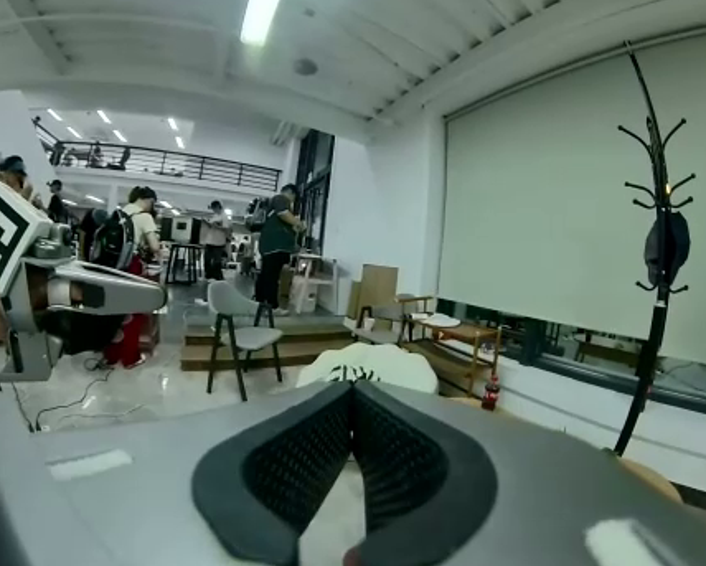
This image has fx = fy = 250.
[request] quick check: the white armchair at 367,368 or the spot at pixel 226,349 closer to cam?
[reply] The white armchair at 367,368.
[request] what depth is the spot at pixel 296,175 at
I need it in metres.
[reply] 5.298 m.
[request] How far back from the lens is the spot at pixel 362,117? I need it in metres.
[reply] 2.823 m.
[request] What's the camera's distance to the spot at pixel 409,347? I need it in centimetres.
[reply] 184.9 cm.
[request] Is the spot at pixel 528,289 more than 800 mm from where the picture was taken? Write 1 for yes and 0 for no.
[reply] 1
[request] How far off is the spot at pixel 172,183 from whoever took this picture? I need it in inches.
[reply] 187.8 in.
